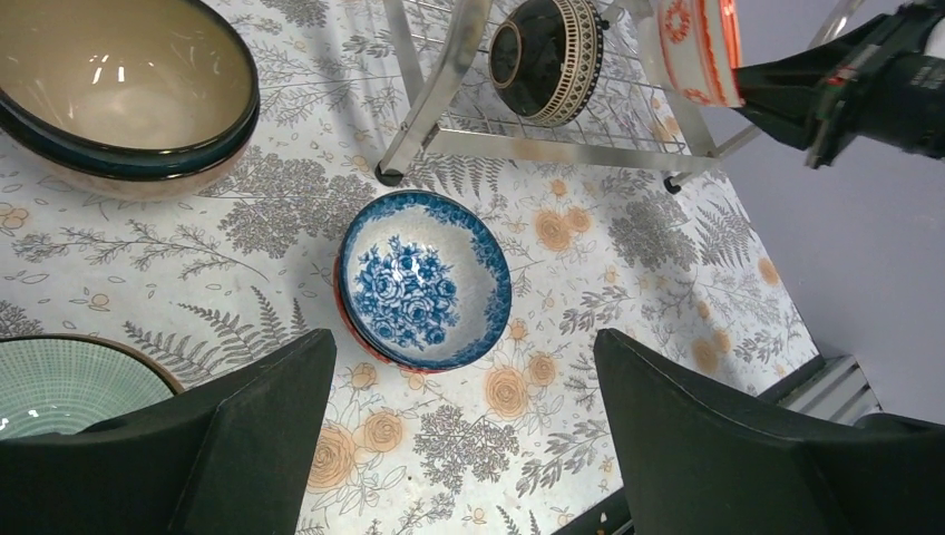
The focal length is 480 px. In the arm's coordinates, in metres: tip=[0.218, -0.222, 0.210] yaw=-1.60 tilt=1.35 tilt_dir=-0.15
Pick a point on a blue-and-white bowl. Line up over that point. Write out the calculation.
Blue-and-white bowl: at (425, 281)
Spot straight below the gripper: (320, 419)
Error right in the image ≈ 0.056 m
Error up in the image ≈ 0.099 m
Image right, in the arm's axes = (cos(yaw), sin(yaw)) = (cos(-1.60), sin(-1.60)) = (-0.029, -1.000)
Image up, in the arm's axes = (-sin(yaw), cos(yaw)) = (1.000, -0.029)
Move = error right × image right + error up × image up = 0.056 × (-0.029, -1.000) + 0.099 × (1.000, -0.029) = (0.097, -0.059) m
Goal = tip + move = (0.218, -0.222) + (0.097, -0.059) = (0.315, -0.281) m
Distance to move = √(0.097² + (-0.059)²) = 0.114 m
Lined up before the move (within 0.02 m)? 0.114 ≥ 0.02, so no
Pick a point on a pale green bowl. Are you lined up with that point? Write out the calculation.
Pale green bowl: at (77, 379)
Spot straight below the gripper: (320, 419)
Error right in the image ≈ -0.119 m
Error up in the image ≈ 0.000 m
Image right, in the arm's axes = (cos(yaw), sin(yaw)) = (cos(-1.60), sin(-1.60)) = (-0.029, -1.000)
Image up, in the arm's axes = (-sin(yaw), cos(yaw)) = (1.000, -0.029)
Move = error right × image right + error up × image up = -0.119 × (-0.029, -1.000) + 0.000 × (1.000, -0.029) = (0.003, 0.119) m
Goal = tip + move = (0.218, -0.222) + (0.003, 0.119) = (0.221, -0.103) m
Distance to move = √(0.003² + 0.119²) = 0.119 m
Lined up (within 0.02 m)? 0.119 ≥ 0.02, so no
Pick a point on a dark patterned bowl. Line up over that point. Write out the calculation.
Dark patterned bowl: at (546, 49)
Spot straight below the gripper: (320, 419)
Error right in the image ≈ 0.108 m
Error up in the image ≈ 0.273 m
Image right, in the arm's axes = (cos(yaw), sin(yaw)) = (cos(-1.60), sin(-1.60)) = (-0.029, -1.000)
Image up, in the arm's axes = (-sin(yaw), cos(yaw)) = (1.000, -0.029)
Move = error right × image right + error up × image up = 0.108 × (-0.029, -1.000) + 0.273 × (1.000, -0.029) = (0.270, -0.116) m
Goal = tip + move = (0.218, -0.222) + (0.270, -0.116) = (0.488, -0.338) m
Distance to move = √(0.270² + (-0.116)²) = 0.294 m
Lined up before the move (within 0.02 m)? 0.294 ≥ 0.02, so no
